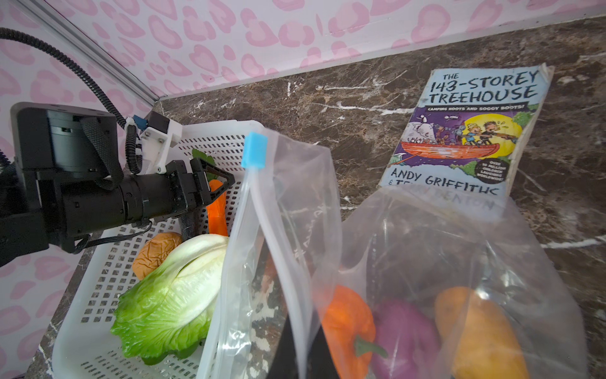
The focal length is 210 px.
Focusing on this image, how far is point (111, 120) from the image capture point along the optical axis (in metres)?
0.215

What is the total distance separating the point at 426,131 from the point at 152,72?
71.9 centimetres

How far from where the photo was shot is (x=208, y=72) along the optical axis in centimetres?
56.6

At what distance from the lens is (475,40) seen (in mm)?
338

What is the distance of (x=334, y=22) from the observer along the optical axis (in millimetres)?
400

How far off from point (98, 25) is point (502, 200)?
0.834m

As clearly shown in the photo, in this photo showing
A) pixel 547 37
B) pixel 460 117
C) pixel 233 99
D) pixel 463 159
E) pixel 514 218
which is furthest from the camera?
pixel 233 99

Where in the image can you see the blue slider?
[254,149]

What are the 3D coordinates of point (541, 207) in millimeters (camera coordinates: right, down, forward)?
(269, 17, 237)

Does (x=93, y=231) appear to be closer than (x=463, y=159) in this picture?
Yes

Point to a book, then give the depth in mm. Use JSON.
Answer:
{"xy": [466, 131], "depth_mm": 269}

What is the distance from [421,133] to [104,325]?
0.531m

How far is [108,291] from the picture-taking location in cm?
32.8

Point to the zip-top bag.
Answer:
[426,245]

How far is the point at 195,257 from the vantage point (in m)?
0.271

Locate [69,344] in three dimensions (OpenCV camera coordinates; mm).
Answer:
(-307, 190, 280)

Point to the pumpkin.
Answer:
(344, 321)

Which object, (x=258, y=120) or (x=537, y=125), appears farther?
(x=258, y=120)

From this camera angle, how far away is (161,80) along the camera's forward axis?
0.626 m

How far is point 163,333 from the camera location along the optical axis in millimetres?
258

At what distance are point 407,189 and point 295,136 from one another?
8.65 inches
